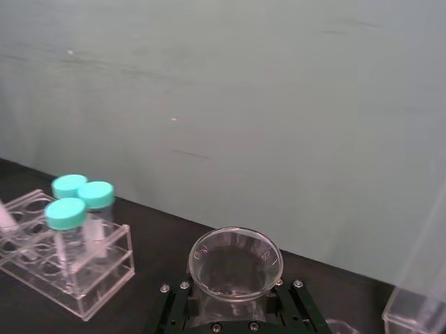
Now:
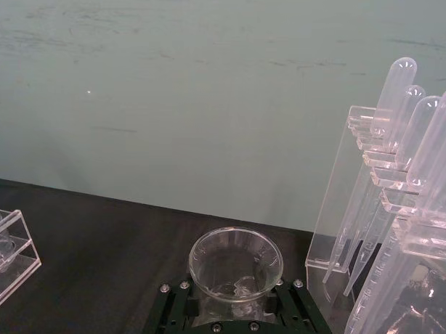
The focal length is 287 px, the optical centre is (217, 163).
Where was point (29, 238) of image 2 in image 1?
[129, 250]
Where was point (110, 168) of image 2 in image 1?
[181, 189]
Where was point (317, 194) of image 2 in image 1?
[390, 241]
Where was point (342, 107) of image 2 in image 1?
[428, 154]
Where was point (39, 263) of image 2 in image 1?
[133, 273]
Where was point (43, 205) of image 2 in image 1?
[134, 220]
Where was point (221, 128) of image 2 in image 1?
[294, 162]
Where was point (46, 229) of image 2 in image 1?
[137, 242]
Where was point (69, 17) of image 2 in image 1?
[167, 55]
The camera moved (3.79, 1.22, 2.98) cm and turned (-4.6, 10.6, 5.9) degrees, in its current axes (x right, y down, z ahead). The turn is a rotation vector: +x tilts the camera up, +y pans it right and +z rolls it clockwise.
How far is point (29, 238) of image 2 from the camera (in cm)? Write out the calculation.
Match in image 1: (129, 250)
Lens distortion: small
Without the rotation = (129, 250) rotated by (4.6, -10.6, -5.9) degrees = (79, 243)
Disparity in x = 79 − 29 = 50 px
Pixels from centre = 79 − 217 = -138 px
Depth = (focal length × move right − pixels from centre × move ahead) / disparity = (287 × 3.79 − (-138) × 2.98) / 50 = (1087.73 − (-411.24)) / 50 = 1498.97 / 50 = 30.0 cm
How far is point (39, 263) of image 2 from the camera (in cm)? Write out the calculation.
Match in image 1: (133, 273)
Lens distortion: small
Without the rotation = (133, 273) rotated by (4.6, -10.6, -5.9) degrees = (86, 265)
Disparity in x = 86 − 39 = 47 px
Pixels from centre = 86 − 217 = -131 px
Depth = (focal length × move right − pixels from centre × move ahead) / disparity = (287 × 3.79 − (-131) × 2.98) / 47 = (1087.73 − (-390.38)) / 47 = 1478.11 / 47 = 31.4 cm
